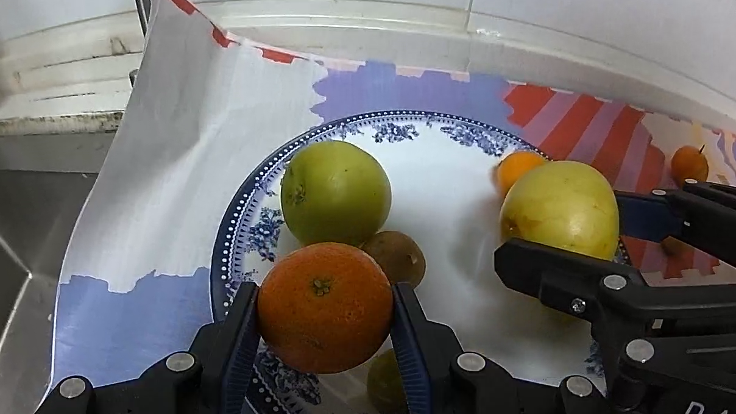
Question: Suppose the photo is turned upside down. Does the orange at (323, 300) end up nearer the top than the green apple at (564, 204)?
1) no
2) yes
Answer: 2

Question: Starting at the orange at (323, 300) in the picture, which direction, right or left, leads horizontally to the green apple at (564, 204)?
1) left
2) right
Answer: 2

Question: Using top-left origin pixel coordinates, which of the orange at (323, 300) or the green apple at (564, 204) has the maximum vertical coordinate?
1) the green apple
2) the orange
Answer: 2

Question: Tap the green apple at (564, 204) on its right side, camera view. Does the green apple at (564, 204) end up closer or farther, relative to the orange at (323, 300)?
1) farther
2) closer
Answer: 2

